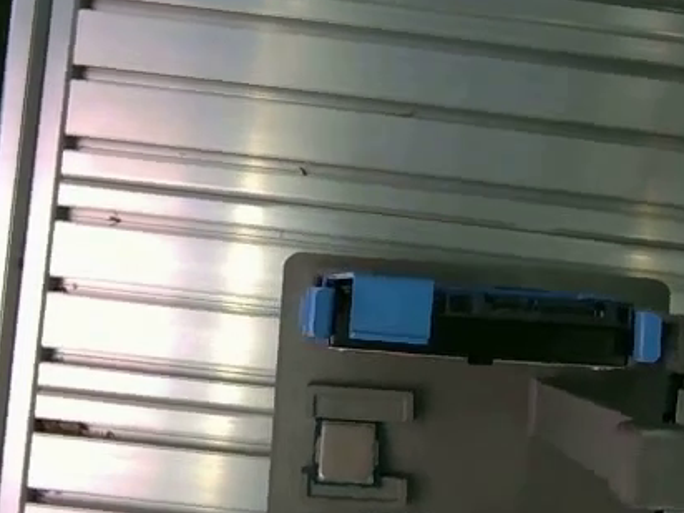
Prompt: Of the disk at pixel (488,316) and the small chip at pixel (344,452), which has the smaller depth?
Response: the disk

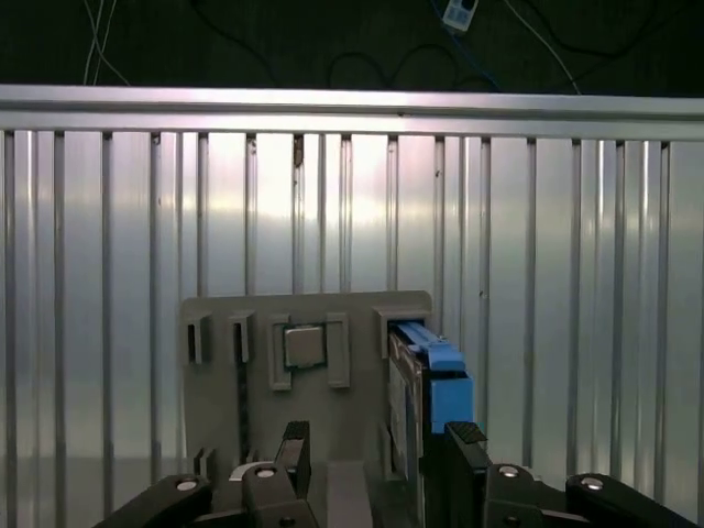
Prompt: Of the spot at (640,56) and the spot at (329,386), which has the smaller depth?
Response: the spot at (329,386)

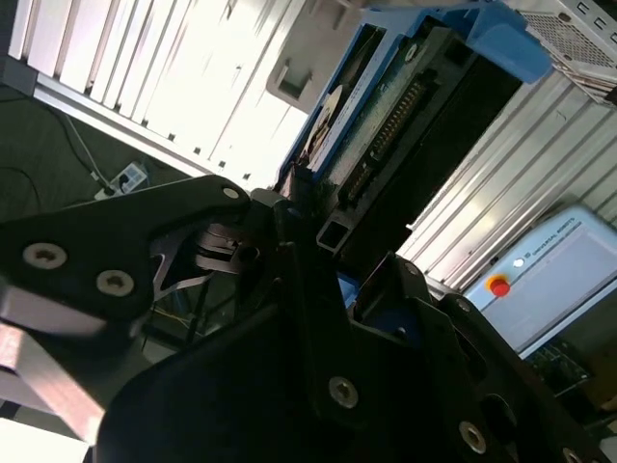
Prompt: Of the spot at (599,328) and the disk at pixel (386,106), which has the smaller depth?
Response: the disk at pixel (386,106)

